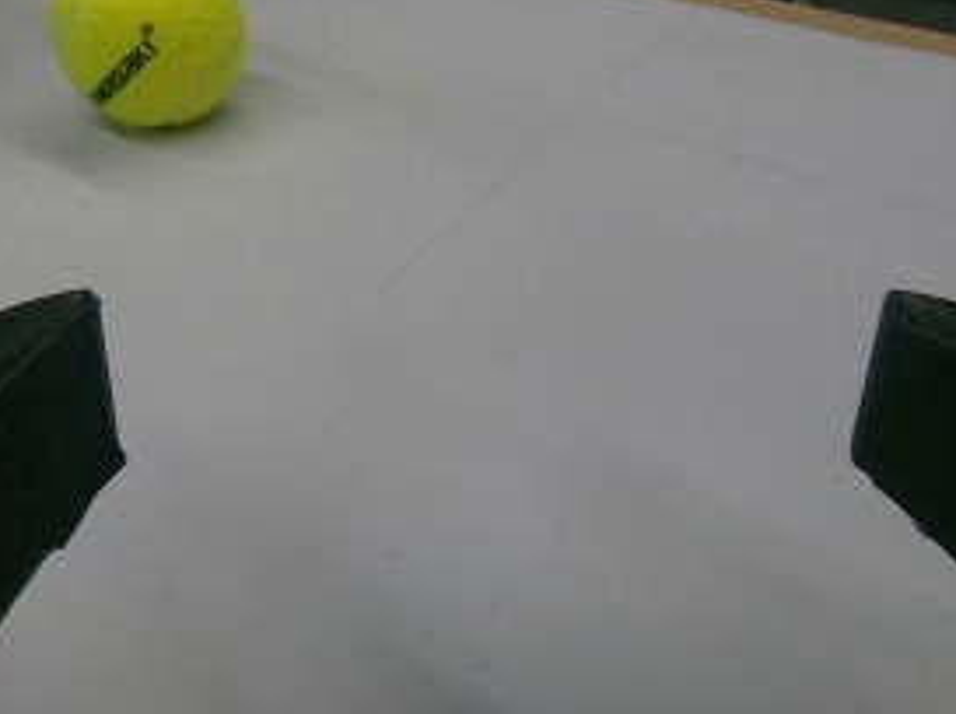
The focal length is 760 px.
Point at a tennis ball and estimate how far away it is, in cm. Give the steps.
Position in the image: (145, 8)
Edge pixels: (54, 29), (243, 29)
Apparent span = 243 - 54 = 189 px
Actual span ≈ 6.1 cm
Depth = focal length * actual span / apparent span = 760 * 6.1 / 189 = 24.5 cm
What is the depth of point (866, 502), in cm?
16.2
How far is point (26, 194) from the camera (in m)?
0.248
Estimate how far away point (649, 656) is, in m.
0.136
